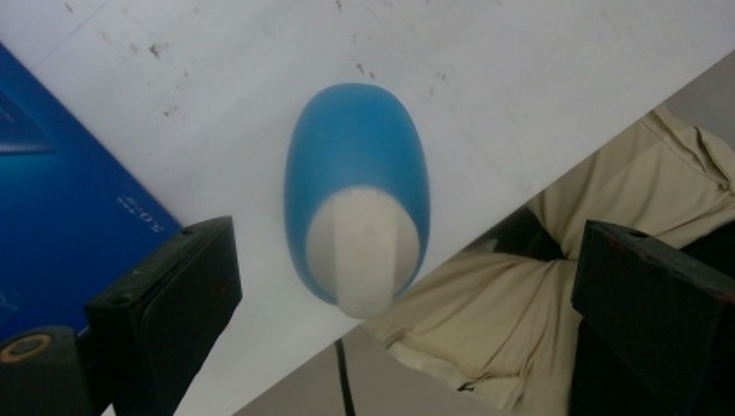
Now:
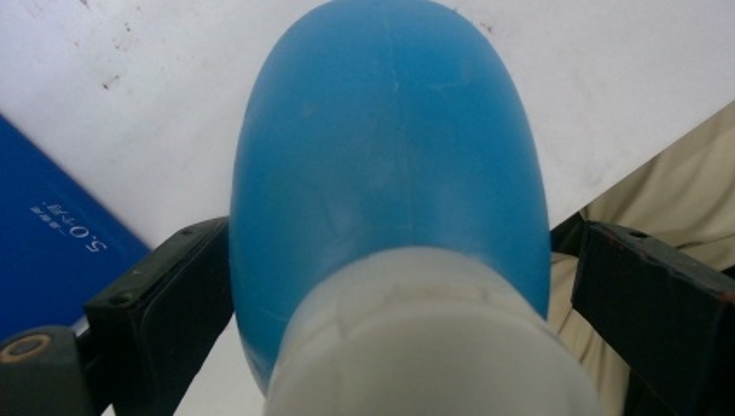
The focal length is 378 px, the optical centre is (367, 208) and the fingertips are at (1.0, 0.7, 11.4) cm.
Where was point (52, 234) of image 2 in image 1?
[128, 217]
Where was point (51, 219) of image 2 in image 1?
[128, 207]
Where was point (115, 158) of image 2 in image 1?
[167, 165]
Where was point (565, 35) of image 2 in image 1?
[498, 82]
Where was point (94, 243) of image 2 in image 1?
[156, 226]
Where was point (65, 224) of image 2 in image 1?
[137, 211]
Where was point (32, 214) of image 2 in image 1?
[118, 202]
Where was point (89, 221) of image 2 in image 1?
[151, 209]
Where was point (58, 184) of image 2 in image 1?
[129, 184]
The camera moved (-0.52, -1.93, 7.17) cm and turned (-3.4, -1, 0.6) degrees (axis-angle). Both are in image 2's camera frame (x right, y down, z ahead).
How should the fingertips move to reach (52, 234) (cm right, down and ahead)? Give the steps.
Same point in image 1: (128, 217)
Lens distortion: small
Without the rotation = (128, 217) rotated by (3.4, 1, -0.6) degrees = (137, 197)
Parallax in x = 137 − 52 = 85 px
Pixels from centre = 137 − 367 = -230 px
Depth = (focal length × move right − pixels from centre × move ahead) / parallax = (378 × (-0.52) − (-230) × 7.17) / 85 = (-196.56 − (-1649.1)) / 85 = 1452.54 / 85 = 17.1 cm
Right of the camera ≈ -14.4 cm
Down from the camera ≈ 1.2 cm
From the fingertips = (right, down, depth) − fingertips = (-14.4, 1.2, 17.1) − (1.0, 0.7, 11.4) = (-15.4, 0.5, 5.7) cm
Is that point where the fingertips would close? no
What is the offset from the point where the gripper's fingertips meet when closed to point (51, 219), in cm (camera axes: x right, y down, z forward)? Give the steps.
Same point in image 1: (128, 207)
Lens distortion: small
Without the rotation = (128, 207) rotated by (3.4, 1, -0.6) degrees = (137, 187)
Parallax in x = 137 − 51 = 86 px
Pixels from centre = 137 − 367 = -230 px
Depth = (focal length × move right − pixels from centre × move ahead) / parallax = (378 × (-0.52) − (-230) × 7.17) / 86 = (-196.56 − (-1649.1)) / 86 = 1452.54 / 86 = 16.9 cm
Right of the camera ≈ -14.3 cm
Down from the camera ≈ 0.5 cm
From the fingertips = (right, down, depth) − fingertips = (-14.3, 0.5, 16.9) − (1.0, 0.7, 11.4) = (-15.3, -0.2, 5.5) cm
Is that point where the fingertips would close? no
